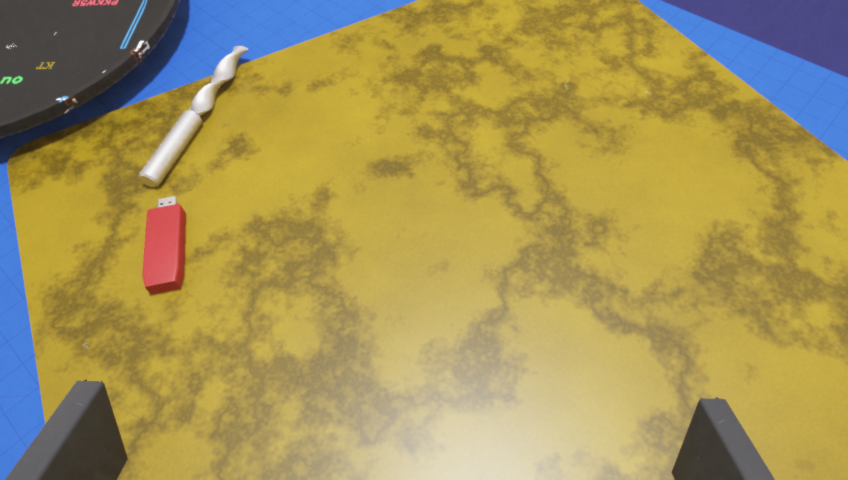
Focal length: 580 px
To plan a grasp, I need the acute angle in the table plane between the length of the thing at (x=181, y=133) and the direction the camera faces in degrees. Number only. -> 21
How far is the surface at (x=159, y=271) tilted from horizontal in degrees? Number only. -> 4
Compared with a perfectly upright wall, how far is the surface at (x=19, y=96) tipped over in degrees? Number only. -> 90
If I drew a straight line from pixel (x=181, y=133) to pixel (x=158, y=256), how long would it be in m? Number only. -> 0.069
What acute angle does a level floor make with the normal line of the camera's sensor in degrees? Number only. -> 56
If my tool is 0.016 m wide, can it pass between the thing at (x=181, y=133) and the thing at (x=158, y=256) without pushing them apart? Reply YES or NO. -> NO
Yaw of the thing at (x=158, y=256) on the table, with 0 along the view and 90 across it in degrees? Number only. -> 8
